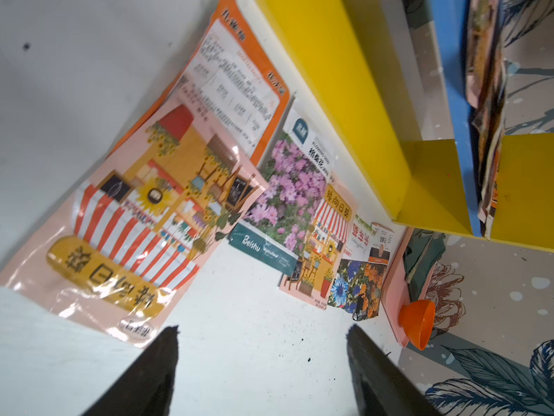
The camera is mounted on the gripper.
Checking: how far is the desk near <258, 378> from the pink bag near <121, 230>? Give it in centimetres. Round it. approx 24 centimetres
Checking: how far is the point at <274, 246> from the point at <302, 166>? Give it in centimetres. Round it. approx 10 centimetres
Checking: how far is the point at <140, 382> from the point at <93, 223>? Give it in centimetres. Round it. approx 13 centimetres
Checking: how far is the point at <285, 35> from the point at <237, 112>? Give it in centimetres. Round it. approx 10 centimetres
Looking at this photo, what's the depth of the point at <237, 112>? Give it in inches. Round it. 9 inches or so.
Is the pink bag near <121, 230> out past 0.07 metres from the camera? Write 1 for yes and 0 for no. 1
